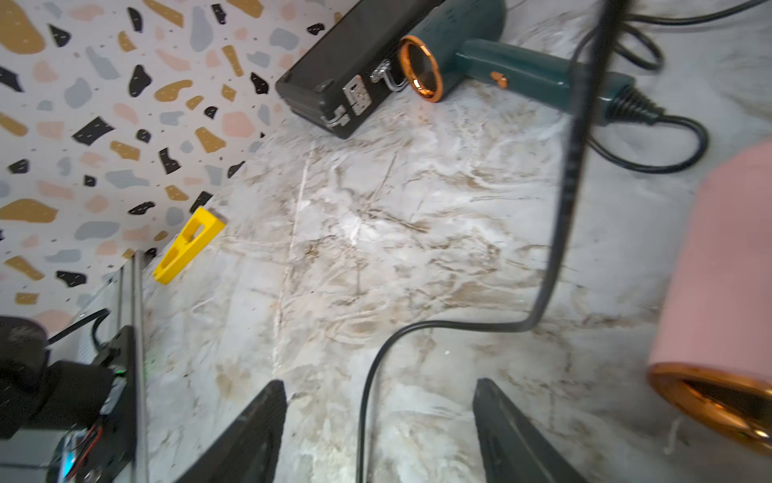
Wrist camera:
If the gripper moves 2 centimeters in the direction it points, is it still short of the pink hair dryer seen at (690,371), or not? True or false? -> false
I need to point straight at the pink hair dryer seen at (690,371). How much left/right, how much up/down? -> right 11.3 centimeters; up 0.3 centimeters
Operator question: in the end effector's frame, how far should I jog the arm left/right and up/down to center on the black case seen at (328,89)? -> left 7.2 centimeters; up 9.4 centimeters
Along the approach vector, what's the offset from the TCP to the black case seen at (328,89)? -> 33.7 centimeters
